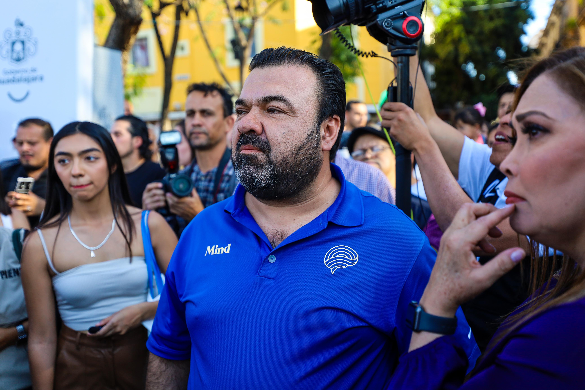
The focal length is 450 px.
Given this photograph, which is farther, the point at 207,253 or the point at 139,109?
the point at 139,109

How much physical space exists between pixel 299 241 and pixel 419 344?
1.94ft

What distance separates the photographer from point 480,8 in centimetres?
1727

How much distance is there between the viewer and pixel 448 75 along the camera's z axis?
72.2ft

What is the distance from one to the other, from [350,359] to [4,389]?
6.96 ft

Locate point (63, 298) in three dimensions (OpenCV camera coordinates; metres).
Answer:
(-1.29, 0.58, 2.56)

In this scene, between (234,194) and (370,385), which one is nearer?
(370,385)

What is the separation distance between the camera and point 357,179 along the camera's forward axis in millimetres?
3902

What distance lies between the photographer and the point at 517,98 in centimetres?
134

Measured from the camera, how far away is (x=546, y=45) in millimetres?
13484

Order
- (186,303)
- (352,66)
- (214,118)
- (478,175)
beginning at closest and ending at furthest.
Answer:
(186,303) < (478,175) < (214,118) < (352,66)

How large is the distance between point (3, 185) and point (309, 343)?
2.65 metres

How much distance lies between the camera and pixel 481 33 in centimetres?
2098

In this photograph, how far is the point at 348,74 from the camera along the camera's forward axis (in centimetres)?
1212

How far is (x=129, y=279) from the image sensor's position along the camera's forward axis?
8.71 feet

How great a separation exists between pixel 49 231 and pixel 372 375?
209 centimetres

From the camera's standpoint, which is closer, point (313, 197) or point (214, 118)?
point (313, 197)

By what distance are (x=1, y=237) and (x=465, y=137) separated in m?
2.75

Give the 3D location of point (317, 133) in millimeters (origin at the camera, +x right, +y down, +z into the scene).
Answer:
(106, -260, 1908)

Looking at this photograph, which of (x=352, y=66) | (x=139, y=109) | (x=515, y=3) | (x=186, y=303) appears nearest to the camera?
(x=186, y=303)

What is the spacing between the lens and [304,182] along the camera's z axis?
1841 mm

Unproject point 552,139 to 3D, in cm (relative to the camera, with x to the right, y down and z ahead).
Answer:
(62, -13, 108)

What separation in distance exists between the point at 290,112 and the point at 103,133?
5.38 ft
